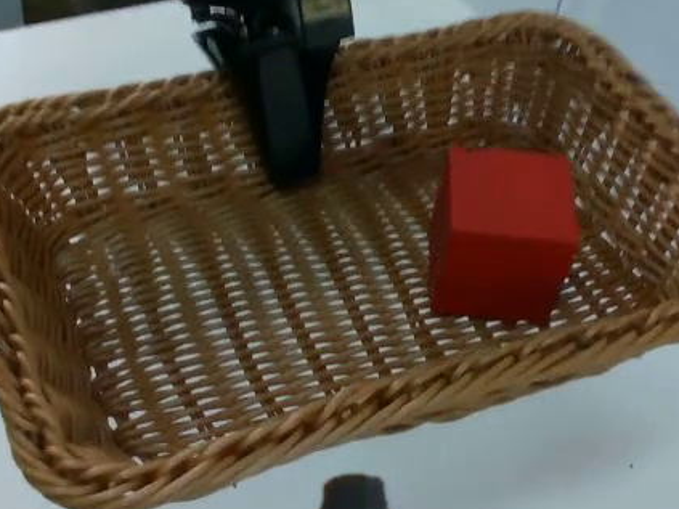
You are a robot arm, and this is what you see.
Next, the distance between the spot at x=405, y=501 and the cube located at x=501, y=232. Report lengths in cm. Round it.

26 centimeters

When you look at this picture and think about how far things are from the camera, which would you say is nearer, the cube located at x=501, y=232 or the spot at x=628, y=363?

The cube located at x=501, y=232

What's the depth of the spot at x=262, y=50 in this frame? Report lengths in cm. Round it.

40 centimeters

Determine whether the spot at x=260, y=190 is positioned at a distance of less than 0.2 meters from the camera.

Nope

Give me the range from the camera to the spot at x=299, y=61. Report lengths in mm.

404 millimeters

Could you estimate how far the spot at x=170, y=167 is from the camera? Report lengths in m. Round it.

0.46 meters

